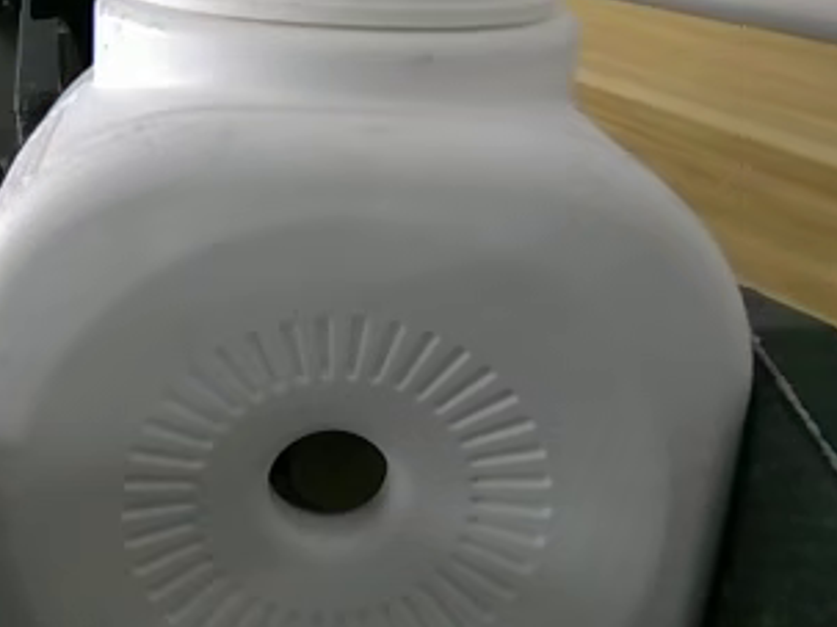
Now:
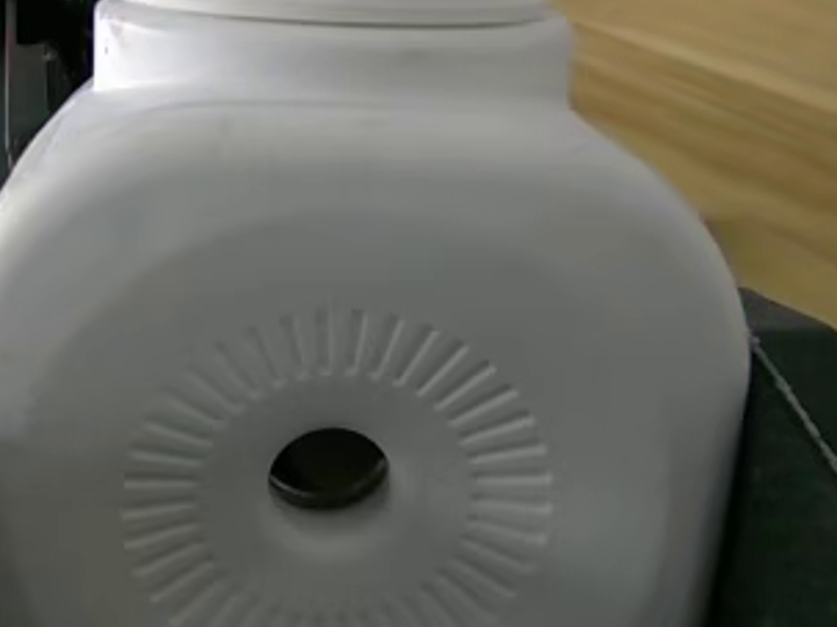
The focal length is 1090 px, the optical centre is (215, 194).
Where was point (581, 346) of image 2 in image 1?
moved
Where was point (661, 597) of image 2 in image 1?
on the gripper
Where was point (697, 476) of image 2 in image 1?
on the gripper
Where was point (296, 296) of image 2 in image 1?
moved
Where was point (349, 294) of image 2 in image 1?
moved
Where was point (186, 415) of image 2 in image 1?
moved
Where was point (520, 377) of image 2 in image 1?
moved
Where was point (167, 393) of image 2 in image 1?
moved
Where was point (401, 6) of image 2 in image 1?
moved
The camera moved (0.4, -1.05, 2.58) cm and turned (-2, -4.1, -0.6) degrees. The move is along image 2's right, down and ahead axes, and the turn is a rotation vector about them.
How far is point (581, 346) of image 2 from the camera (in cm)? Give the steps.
Match in image 1: it moved, so can't triangulate
Depth by eye ≈ 7.2 cm
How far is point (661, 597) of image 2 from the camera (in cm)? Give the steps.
Match in image 1: it moves with the camera, so can't triangulate
Depth by eye ≈ 7.5 cm
